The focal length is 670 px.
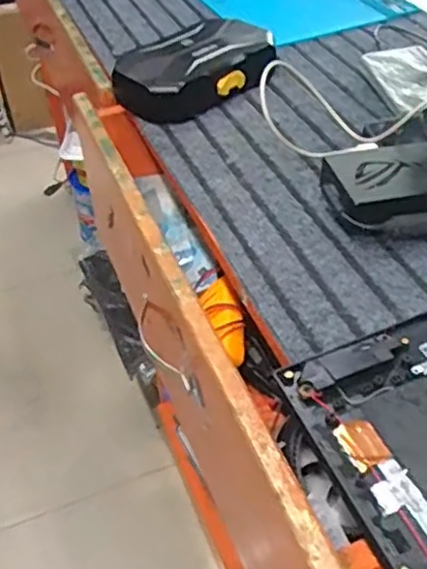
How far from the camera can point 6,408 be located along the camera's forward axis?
4.484 ft

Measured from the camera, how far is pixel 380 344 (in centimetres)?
45.5

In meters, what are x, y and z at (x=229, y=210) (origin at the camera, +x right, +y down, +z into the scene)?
(0.015, -0.066, 0.595)

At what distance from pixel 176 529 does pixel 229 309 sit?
0.684 metres

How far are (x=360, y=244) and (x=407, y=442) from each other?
0.637 ft

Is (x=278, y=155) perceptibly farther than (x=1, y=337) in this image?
No

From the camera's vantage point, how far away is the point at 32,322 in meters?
1.516

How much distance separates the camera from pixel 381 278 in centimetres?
52.5

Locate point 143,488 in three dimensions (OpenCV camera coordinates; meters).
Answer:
(-0.130, 0.380, 1.282)

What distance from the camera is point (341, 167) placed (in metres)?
0.571

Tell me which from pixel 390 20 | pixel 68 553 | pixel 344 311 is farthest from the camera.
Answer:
pixel 68 553

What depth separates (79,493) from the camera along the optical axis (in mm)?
1274

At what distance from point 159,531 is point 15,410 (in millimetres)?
378

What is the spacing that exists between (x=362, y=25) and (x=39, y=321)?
0.966 meters

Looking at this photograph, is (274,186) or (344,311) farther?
(274,186)

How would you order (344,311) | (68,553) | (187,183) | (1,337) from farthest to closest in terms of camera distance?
(1,337) > (68,553) > (187,183) > (344,311)

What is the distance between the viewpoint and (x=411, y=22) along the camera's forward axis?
34.11 inches

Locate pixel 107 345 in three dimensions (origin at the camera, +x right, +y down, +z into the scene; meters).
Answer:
(-0.220, 0.126, 1.412)

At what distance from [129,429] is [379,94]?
0.851 m

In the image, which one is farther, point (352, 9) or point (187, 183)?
point (352, 9)

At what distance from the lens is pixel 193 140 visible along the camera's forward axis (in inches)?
27.11

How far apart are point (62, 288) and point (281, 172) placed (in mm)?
1016

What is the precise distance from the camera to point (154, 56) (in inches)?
28.20
